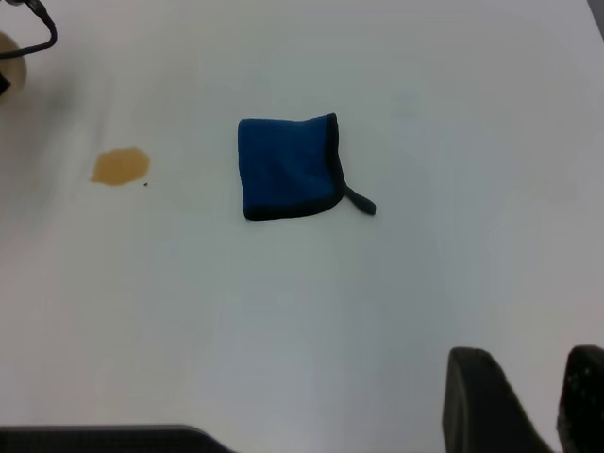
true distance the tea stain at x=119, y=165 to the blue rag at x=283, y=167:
6.9 inches.
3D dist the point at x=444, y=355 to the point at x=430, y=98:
11.6 inches.
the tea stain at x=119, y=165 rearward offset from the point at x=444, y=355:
5.1 inches.
